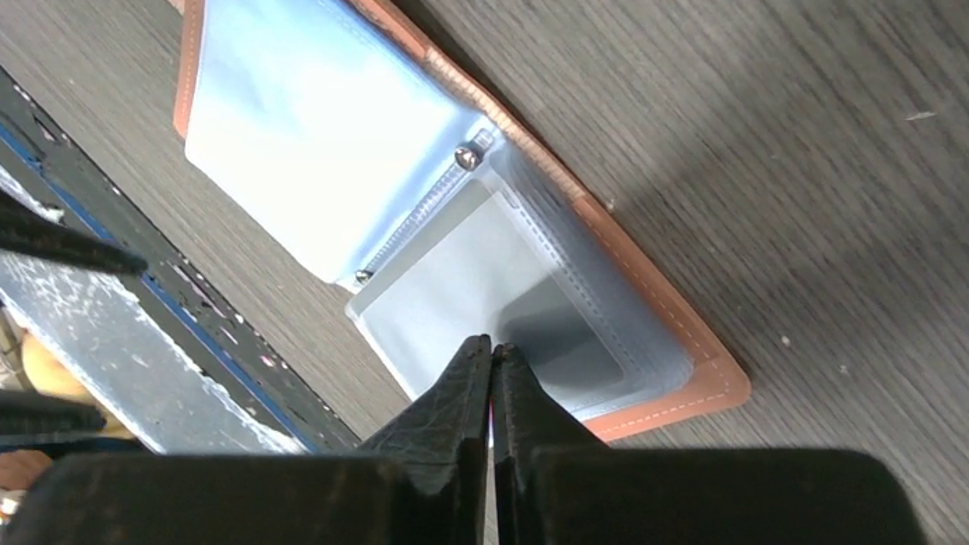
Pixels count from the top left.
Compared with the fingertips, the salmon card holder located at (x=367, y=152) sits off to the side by 2.9 centimetres to the left.
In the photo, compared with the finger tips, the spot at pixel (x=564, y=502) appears lower.
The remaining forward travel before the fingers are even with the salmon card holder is 3.5 centimetres.
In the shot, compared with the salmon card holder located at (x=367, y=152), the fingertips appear lower.
